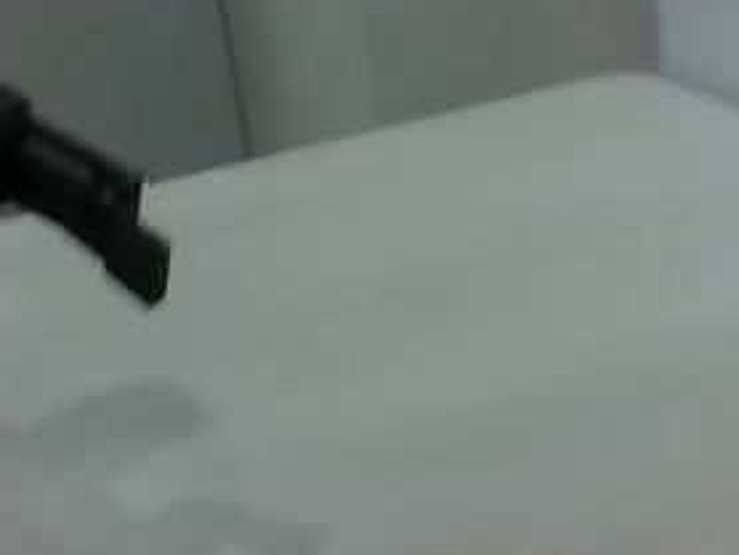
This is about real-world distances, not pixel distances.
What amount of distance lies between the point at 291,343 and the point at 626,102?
31.1 cm

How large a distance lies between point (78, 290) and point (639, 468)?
0.29 meters

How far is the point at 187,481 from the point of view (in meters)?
0.55

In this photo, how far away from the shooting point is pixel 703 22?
33.35 inches

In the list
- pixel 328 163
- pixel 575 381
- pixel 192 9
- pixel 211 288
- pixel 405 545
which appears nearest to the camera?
pixel 405 545

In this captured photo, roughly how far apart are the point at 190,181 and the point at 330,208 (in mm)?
92

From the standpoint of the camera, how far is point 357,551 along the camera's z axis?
1.633 feet

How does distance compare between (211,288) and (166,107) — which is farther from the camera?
(166,107)

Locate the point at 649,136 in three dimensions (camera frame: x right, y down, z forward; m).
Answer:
(0.142, -0.071, 0.815)

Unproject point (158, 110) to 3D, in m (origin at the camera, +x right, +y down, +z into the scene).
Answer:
(-0.241, -0.191, 1.843)

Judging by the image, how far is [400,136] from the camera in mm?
859

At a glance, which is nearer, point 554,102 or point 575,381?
point 575,381

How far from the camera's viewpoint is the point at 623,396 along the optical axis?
0.57 metres

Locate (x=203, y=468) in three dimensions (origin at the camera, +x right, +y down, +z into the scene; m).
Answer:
(-0.057, 0.066, 0.553)

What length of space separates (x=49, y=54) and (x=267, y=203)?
3.468ft

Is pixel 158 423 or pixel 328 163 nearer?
pixel 158 423

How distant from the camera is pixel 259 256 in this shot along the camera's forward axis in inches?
28.56

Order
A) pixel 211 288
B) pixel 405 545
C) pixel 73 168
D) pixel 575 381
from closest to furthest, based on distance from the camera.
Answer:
pixel 73 168
pixel 405 545
pixel 575 381
pixel 211 288

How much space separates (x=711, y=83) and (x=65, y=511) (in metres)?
0.46

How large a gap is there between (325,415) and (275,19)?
1104 millimetres

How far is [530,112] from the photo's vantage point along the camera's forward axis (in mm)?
871

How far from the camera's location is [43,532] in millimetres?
528

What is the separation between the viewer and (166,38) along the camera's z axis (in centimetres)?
181.8
